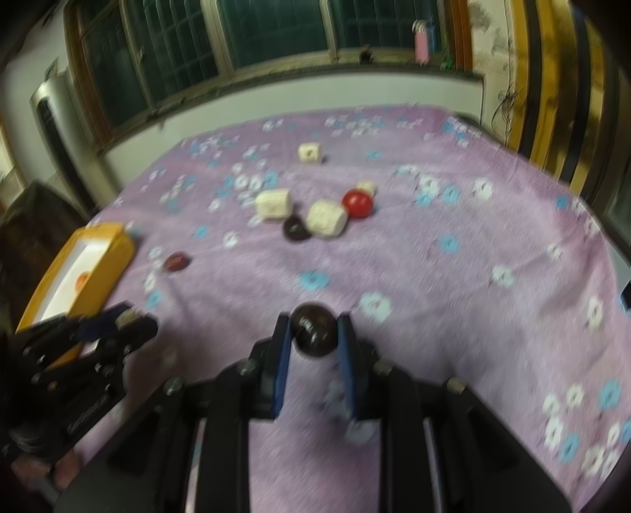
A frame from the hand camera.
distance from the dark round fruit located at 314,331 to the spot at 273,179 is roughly 23 centimetres
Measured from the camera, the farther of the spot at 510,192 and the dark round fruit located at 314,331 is the spot at 510,192.
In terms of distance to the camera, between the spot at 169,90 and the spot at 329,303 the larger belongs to the spot at 169,90.
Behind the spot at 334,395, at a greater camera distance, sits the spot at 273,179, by 16 centimetres.
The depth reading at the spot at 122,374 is 11 centimetres.
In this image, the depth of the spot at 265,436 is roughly 11 centimetres.
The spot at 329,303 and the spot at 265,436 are 10 centimetres apart.
